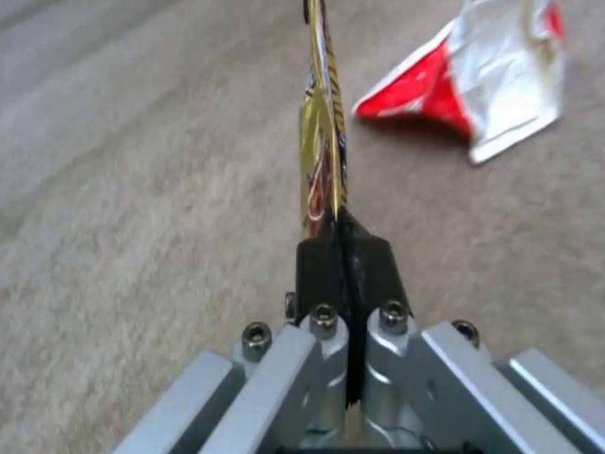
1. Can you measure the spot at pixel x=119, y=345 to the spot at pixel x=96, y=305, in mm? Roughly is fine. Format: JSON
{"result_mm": 37}
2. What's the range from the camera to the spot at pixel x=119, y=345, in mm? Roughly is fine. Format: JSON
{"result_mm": 218}
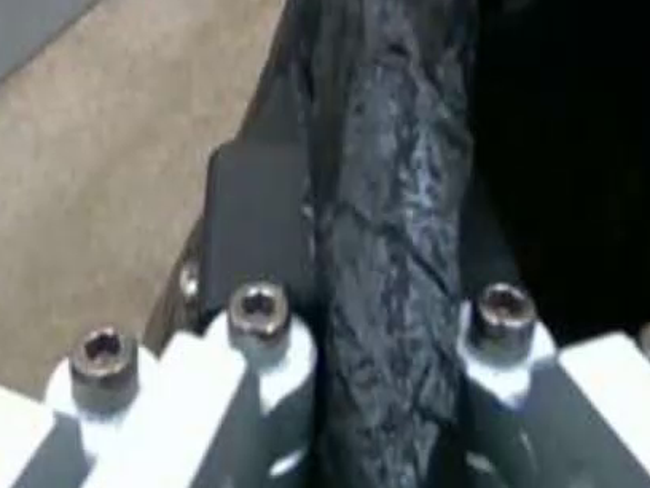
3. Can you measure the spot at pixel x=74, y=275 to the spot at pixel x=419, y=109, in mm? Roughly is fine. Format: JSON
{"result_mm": 503}
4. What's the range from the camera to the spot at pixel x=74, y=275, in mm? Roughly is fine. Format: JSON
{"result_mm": 568}
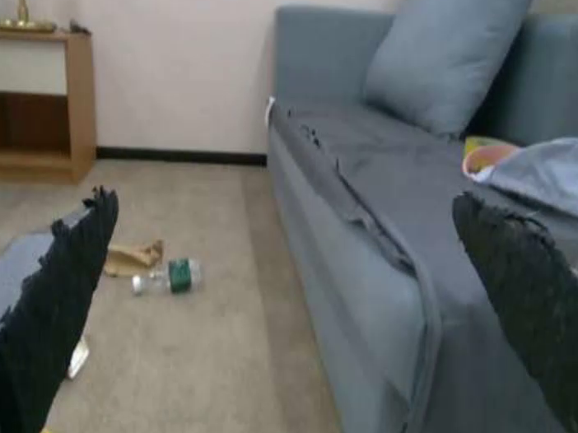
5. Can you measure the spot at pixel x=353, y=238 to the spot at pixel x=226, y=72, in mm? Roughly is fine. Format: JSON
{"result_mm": 1390}
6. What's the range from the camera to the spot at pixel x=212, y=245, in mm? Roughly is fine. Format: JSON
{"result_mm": 1278}
